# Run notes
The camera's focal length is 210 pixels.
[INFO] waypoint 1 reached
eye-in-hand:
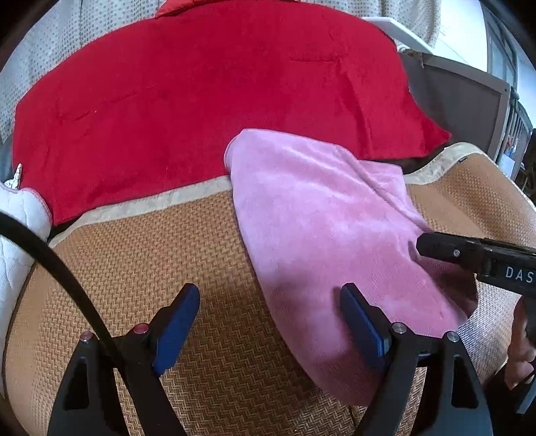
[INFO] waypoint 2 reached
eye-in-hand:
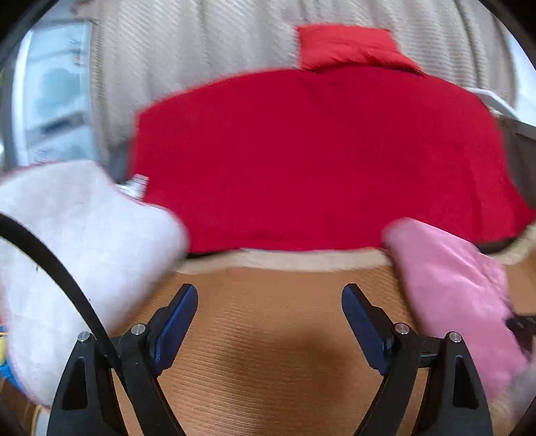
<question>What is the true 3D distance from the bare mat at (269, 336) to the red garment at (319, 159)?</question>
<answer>15.9 in.</answer>
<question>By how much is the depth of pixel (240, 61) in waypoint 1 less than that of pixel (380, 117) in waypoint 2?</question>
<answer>3.0 in.</answer>
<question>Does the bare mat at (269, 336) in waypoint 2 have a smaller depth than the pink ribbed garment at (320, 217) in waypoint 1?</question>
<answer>Nope.</answer>
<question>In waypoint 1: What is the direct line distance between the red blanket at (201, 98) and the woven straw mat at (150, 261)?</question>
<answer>13.4 in.</answer>
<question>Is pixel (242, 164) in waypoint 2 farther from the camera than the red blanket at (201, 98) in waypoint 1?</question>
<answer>Yep.</answer>
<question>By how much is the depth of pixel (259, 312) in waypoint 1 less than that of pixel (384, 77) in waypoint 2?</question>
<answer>9.9 in.</answer>
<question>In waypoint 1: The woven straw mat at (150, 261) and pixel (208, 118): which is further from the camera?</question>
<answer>Pixel (208, 118).</answer>
